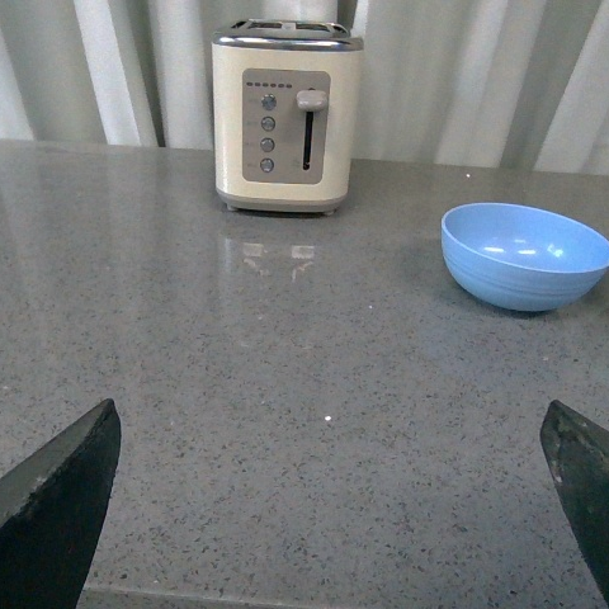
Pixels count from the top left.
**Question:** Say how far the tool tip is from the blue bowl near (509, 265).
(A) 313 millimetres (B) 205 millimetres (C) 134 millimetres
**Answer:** A

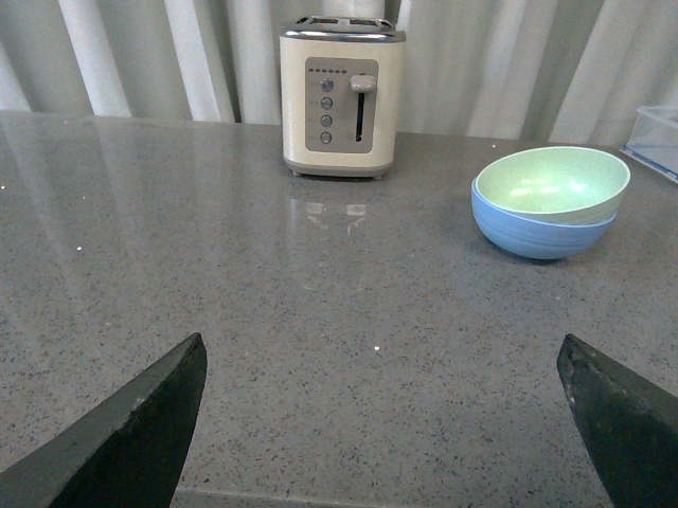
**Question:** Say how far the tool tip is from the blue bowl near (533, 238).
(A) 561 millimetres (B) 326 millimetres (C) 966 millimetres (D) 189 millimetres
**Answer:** B

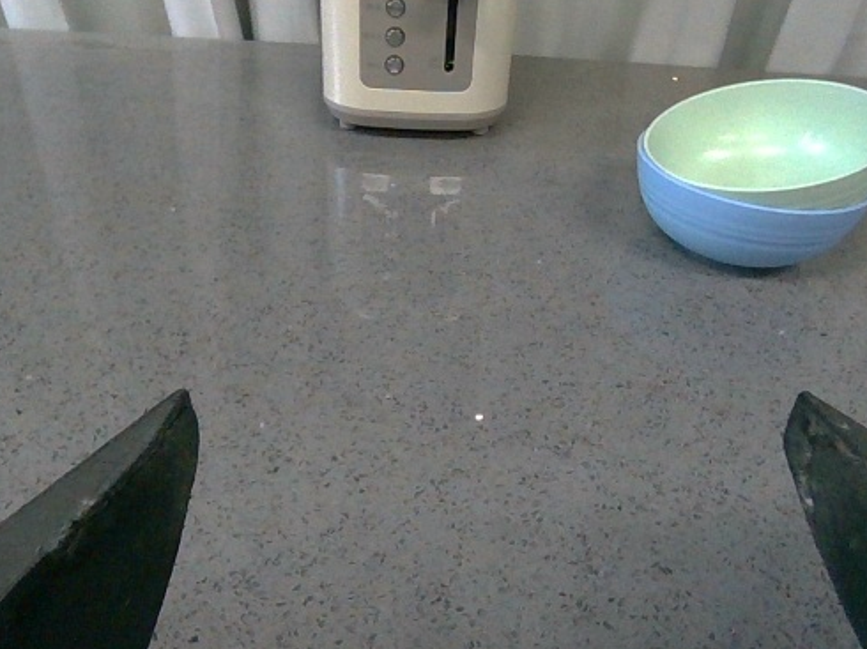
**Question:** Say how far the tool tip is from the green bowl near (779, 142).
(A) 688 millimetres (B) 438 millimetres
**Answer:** B

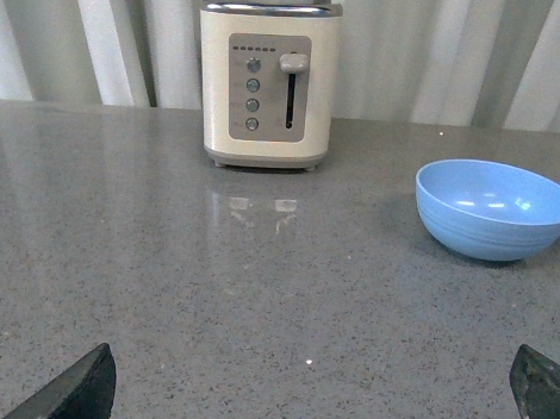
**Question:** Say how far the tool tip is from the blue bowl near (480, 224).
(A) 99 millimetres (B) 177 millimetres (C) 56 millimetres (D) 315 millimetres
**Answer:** D

